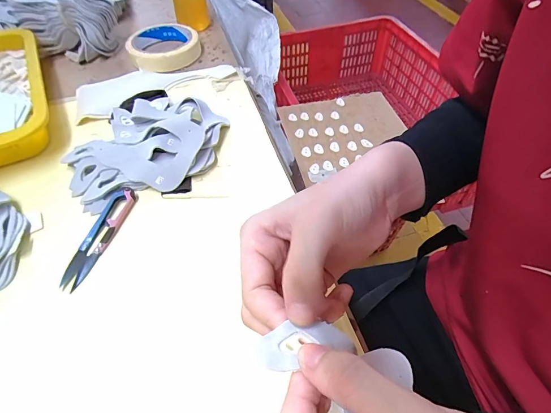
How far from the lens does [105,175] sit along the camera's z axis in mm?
327

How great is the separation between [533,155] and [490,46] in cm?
8.5

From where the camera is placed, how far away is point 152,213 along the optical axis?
31.9 cm

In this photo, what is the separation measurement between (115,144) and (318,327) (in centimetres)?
28.2

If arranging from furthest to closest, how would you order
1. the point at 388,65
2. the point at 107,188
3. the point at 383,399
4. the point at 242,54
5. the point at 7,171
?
the point at 388,65 > the point at 242,54 > the point at 7,171 > the point at 107,188 > the point at 383,399

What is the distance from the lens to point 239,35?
2.531 feet

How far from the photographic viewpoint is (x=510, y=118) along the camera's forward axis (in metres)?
0.228

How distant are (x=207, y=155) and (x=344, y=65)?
0.890 meters

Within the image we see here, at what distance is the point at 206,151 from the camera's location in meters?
0.340

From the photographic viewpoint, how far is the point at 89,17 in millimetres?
455

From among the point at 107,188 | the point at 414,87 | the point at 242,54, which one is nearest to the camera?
the point at 107,188

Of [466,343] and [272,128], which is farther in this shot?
[272,128]

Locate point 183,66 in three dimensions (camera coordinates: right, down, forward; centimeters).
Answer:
(-12.5, -18.9, 46.3)

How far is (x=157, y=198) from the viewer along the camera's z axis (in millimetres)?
325

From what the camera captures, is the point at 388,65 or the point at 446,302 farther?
the point at 388,65

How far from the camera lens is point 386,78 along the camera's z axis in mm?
1089

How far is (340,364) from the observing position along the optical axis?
0.137 m

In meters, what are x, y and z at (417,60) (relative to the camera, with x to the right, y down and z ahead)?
(0.387, -0.399, 0.936)

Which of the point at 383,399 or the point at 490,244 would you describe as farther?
the point at 490,244

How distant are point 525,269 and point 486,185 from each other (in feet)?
0.211

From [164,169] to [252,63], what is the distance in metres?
0.565

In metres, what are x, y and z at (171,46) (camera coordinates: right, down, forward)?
(-0.157, -0.242, 0.518)

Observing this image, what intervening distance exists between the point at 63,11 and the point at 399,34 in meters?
0.855
